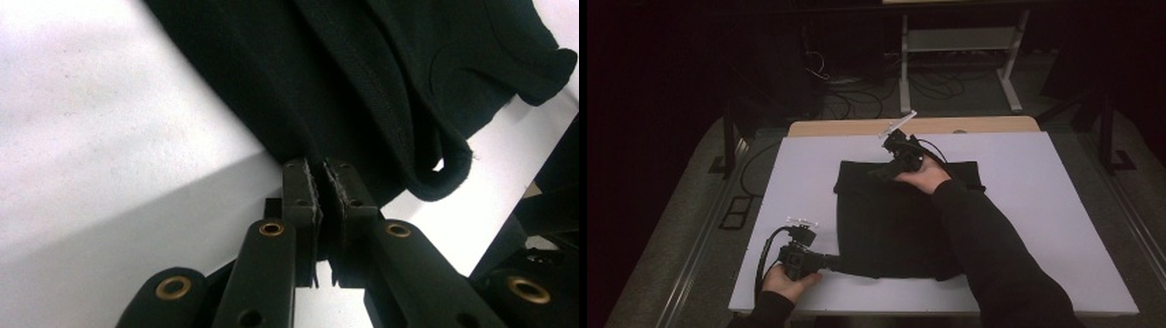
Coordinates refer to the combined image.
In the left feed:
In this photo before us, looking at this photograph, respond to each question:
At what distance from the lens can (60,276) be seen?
0.083 meters

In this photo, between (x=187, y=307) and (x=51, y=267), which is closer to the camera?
(x=187, y=307)

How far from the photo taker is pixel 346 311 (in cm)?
12.7

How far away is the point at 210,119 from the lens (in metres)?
0.112

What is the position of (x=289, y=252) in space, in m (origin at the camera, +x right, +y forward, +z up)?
(0.000, 0.063, -0.019)

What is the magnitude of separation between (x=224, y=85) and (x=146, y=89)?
3.0 cm

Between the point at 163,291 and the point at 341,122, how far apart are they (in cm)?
8.9

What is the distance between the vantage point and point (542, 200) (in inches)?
17.03

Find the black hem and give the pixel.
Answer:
(439, 182)

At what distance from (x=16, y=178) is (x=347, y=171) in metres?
0.095

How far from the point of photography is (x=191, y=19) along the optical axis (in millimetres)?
91

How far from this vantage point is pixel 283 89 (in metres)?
0.104

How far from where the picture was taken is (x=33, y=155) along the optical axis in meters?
0.085

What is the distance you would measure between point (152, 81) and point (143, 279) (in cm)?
6.7

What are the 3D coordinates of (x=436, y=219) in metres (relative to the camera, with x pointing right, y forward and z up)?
(0.084, 0.168, -0.031)

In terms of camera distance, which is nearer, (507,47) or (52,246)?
(52,246)

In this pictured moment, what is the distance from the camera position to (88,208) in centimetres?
8.9
